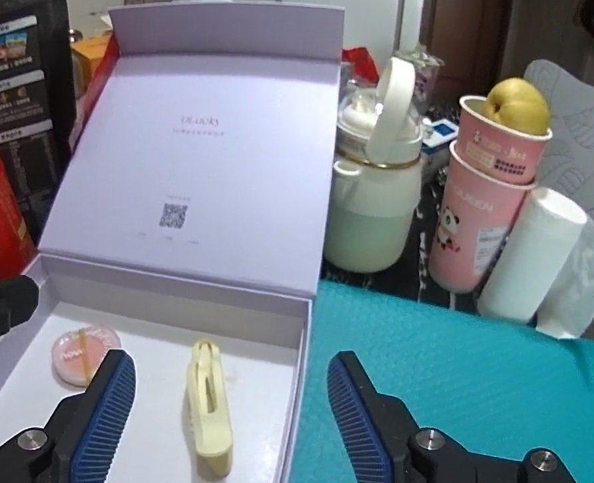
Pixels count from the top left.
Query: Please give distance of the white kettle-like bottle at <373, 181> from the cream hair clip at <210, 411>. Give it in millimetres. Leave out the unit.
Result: 213
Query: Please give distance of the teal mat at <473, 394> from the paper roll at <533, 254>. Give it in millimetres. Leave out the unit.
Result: 129
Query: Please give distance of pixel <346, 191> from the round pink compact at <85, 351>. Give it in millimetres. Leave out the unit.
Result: 241
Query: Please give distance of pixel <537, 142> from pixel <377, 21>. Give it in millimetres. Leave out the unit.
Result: 689
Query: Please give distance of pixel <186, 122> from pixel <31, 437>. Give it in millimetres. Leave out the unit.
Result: 298
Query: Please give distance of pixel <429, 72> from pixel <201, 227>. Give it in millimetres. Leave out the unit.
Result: 575
